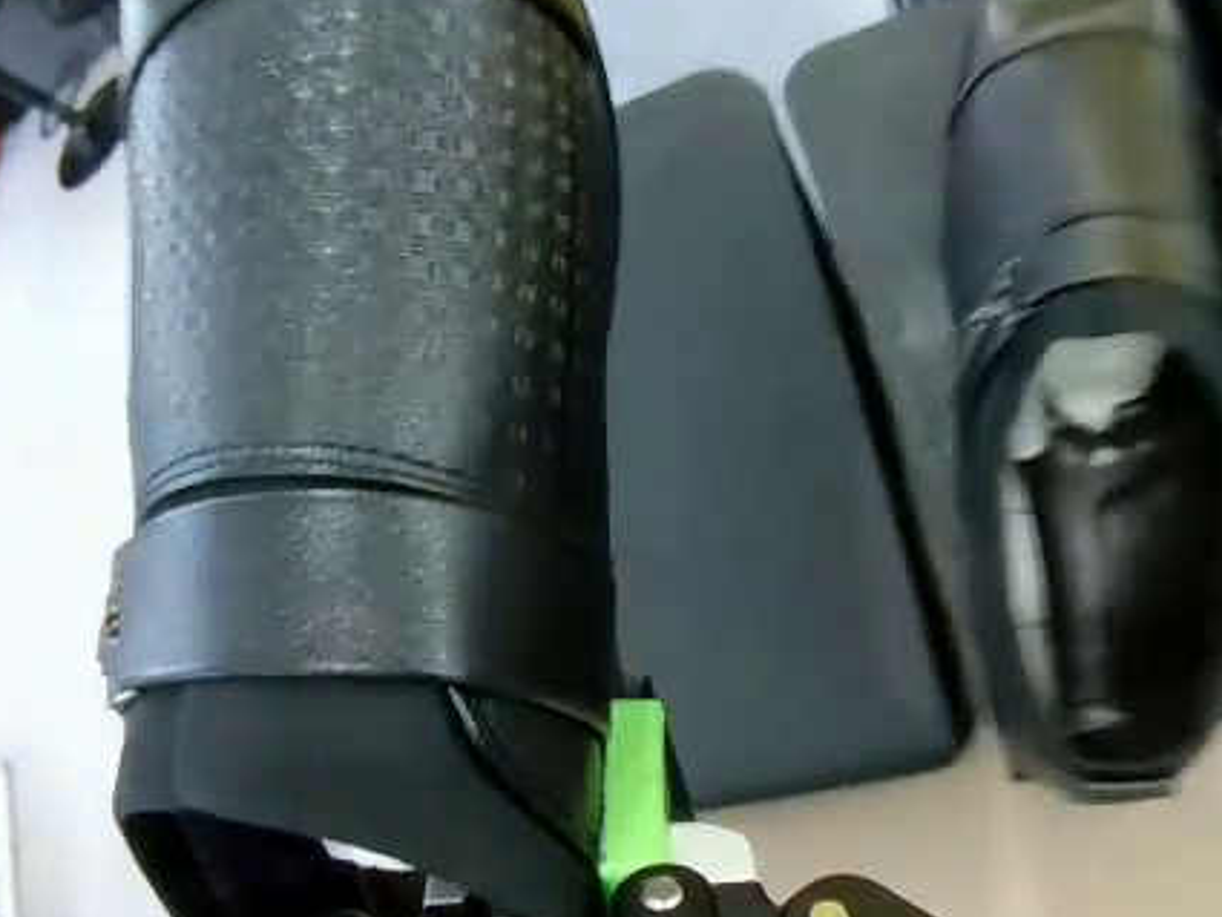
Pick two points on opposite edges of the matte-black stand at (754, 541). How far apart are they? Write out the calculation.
True size ≈ 24.8 cm
Endpoints: (641, 103), (817, 785)
Size in pixels = √((817 - 641)² + (785 - 103)²) = 704 px
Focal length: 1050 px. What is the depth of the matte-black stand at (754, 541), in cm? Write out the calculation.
Distance from the camera = focal length × true size / size in pixels = 1050 × 24.8 / 704 = 37.0 cm
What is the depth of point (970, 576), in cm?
25.9
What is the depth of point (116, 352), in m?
2.276
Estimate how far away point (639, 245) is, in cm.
36.2
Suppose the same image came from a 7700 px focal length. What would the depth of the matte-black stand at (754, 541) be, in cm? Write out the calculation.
Distance from the camera = focal length × true size / size in pixels = 7700 × 24.8 / 704 = 271.2 cm
